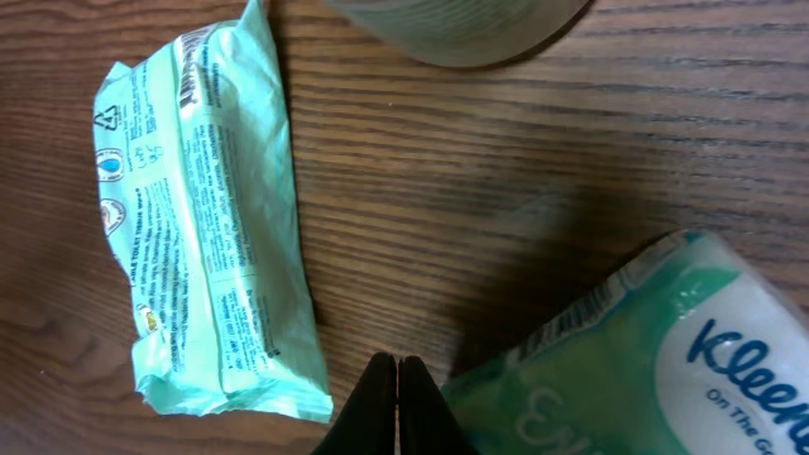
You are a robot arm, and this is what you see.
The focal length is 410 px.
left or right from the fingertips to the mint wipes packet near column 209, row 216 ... left
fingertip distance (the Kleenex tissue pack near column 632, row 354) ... 4.9 cm
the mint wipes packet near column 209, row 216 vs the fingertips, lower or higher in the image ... higher
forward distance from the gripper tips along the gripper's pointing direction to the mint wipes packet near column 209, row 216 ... 3.4 cm
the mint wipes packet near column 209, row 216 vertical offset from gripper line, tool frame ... up 2.5 cm
